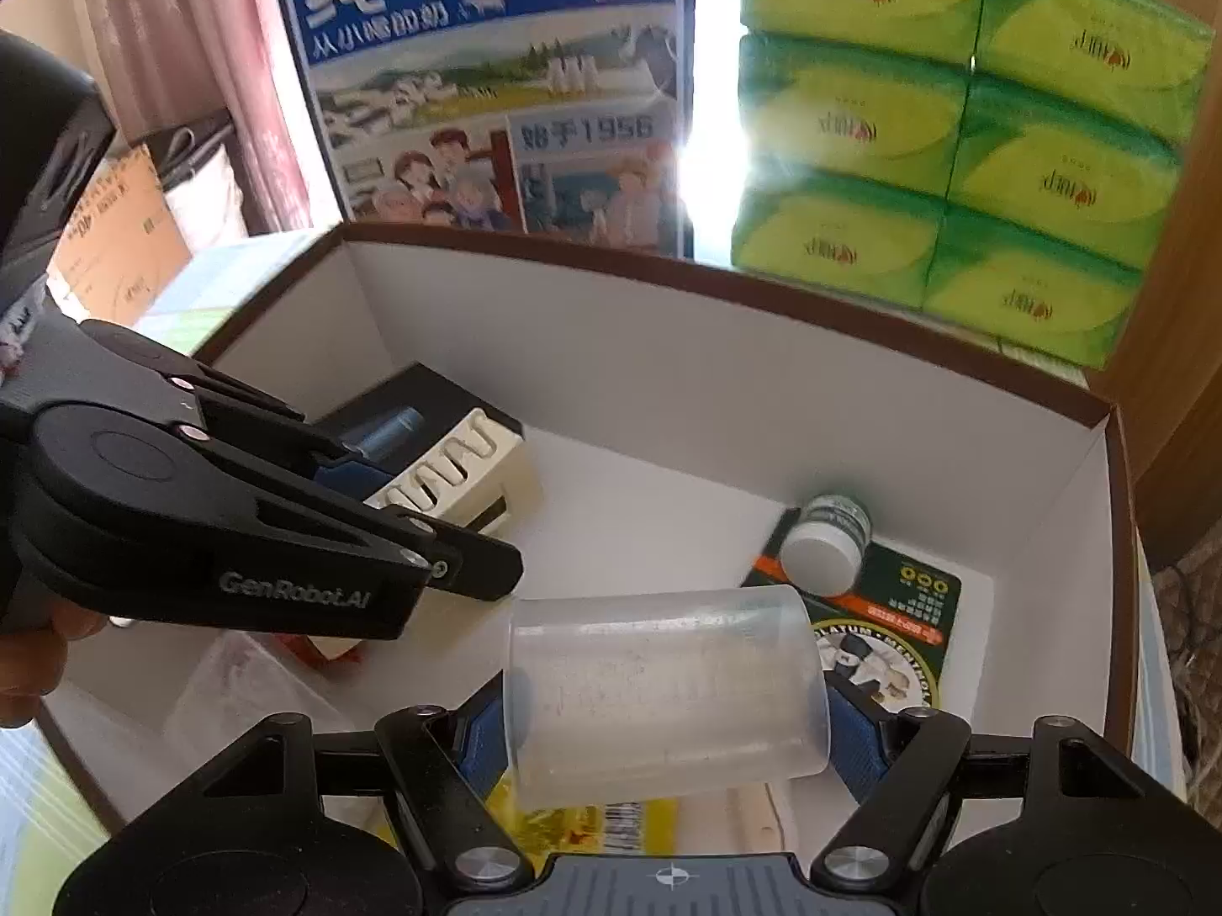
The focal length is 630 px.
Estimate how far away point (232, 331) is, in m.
0.218
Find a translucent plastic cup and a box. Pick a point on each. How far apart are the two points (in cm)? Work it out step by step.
Translucent plastic cup: at (647, 694), depth ~ 12.2 cm
Box: at (824, 106), depth ~ 29.4 cm
Gap in the image plane ~ 29.1 cm
Depth gap = 29.4 - 12.2 = 17.2 cm
Straight-line distance = sqrt(gap in the image plane**2 + depth gap**2) = sqrt(29.1**2 + 17.2**2) = 33.8 cm
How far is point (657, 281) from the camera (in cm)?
22.0
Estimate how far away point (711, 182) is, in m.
0.361
